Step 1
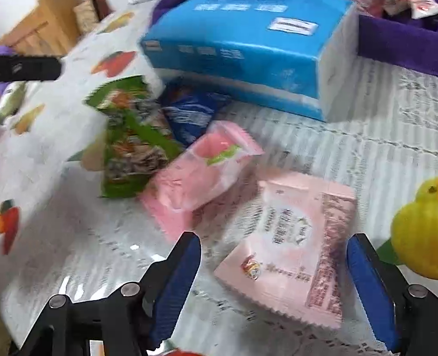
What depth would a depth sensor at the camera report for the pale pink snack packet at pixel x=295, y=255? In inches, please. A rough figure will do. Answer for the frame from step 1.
around 5 inches
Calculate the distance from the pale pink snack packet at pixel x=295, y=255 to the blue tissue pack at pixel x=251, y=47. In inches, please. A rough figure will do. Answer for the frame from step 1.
around 5 inches
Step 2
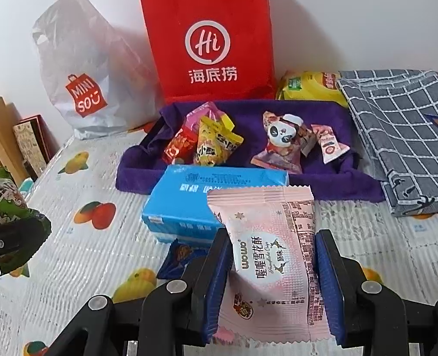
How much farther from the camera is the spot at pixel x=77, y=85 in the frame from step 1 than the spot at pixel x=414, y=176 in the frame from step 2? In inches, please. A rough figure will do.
2 inches
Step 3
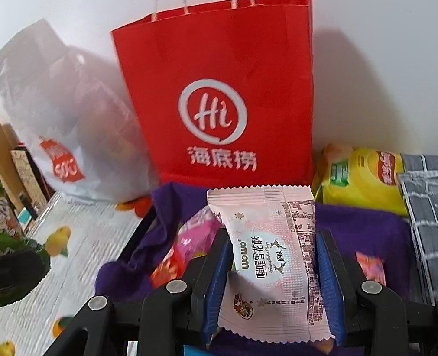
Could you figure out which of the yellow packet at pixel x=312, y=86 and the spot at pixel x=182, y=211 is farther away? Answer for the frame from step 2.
the yellow packet at pixel x=312, y=86
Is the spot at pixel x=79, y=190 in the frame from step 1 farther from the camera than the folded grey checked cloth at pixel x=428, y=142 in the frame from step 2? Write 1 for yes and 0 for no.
0
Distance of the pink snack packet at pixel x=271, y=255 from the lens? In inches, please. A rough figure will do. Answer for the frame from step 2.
around 4 inches
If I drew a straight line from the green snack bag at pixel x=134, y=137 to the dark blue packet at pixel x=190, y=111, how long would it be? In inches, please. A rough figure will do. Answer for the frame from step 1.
around 2 inches
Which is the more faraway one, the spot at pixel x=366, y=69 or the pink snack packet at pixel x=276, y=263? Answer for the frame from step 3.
the spot at pixel x=366, y=69
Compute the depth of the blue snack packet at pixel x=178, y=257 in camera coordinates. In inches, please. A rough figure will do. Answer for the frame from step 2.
around 11 inches
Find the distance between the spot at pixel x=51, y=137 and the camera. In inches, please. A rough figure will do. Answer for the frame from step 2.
around 33 inches
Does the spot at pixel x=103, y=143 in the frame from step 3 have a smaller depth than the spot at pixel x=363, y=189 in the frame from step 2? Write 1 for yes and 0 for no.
0
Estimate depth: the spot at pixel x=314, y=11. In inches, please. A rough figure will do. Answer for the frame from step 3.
around 11 inches
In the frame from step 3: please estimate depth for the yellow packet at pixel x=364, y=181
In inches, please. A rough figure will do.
around 13 inches
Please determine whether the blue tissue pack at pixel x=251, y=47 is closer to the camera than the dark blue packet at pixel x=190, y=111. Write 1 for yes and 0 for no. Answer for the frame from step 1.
1
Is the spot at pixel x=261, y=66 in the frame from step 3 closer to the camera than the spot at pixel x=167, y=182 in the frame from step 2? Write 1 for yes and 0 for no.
1
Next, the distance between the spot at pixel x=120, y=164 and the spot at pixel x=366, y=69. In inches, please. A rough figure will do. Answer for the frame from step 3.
around 15 inches
